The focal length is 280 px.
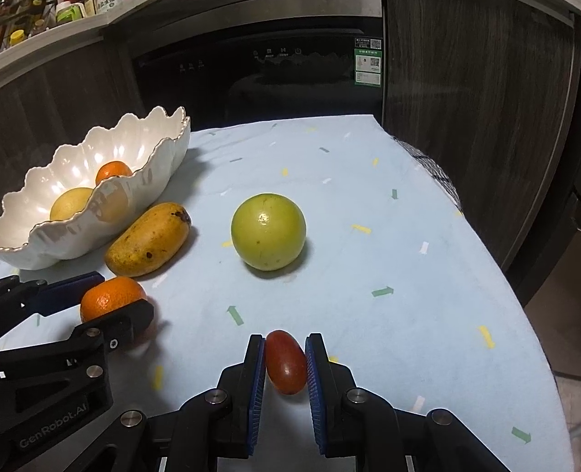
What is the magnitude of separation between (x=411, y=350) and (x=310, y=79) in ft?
1.50

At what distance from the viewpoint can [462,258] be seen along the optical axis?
0.17 metres

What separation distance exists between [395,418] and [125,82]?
2.729ft

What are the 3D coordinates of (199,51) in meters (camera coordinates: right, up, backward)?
(-0.180, 0.387, -0.466)

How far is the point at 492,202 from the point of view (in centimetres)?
42.4

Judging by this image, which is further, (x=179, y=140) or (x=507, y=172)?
(x=507, y=172)

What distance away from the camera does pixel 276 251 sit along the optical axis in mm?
163

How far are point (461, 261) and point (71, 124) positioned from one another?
2.466ft

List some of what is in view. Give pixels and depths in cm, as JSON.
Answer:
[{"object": "small red oval fruit", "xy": [286, 362], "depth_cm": 10.1}]

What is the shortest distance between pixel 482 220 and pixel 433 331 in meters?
0.45

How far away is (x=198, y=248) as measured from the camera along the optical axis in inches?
8.25

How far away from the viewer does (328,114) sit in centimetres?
47.4

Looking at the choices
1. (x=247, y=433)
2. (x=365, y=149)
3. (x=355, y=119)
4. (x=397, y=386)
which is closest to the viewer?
(x=247, y=433)

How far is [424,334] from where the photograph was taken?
135mm

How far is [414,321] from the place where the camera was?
142mm

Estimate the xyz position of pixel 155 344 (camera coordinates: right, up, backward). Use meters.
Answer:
(-0.083, -0.065, -0.148)

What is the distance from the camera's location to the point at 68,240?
171mm

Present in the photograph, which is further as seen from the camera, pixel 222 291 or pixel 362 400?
pixel 222 291
